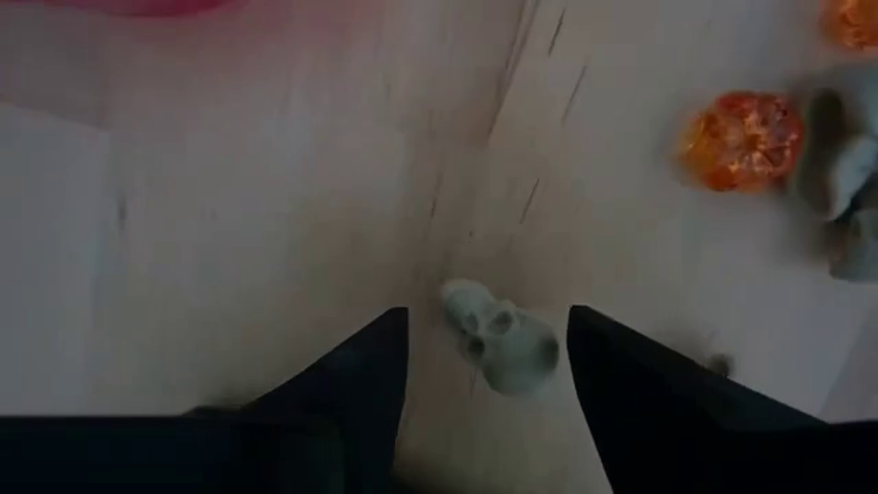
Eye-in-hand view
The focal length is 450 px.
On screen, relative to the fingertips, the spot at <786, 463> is lower.
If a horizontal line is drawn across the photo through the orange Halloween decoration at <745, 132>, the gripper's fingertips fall below it.
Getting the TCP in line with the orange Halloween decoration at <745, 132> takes 5.8 cm right and 4.5 cm up.
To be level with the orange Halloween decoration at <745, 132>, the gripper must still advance 0.9 cm.
